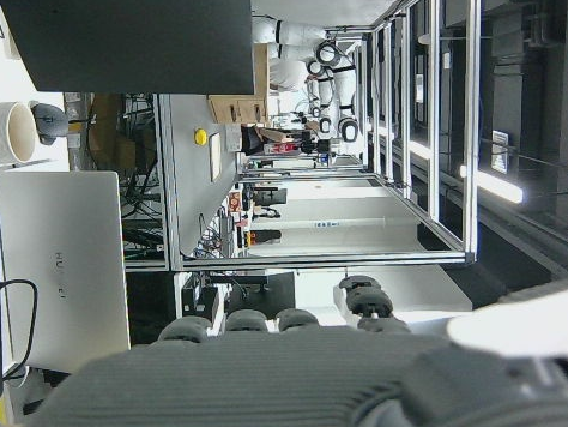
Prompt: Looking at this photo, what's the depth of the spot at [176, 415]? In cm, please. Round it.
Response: 9 cm.

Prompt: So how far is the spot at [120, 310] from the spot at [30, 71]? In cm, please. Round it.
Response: 38 cm.

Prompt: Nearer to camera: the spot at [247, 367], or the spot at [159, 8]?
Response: The spot at [247, 367].

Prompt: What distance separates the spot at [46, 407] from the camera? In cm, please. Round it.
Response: 10 cm.

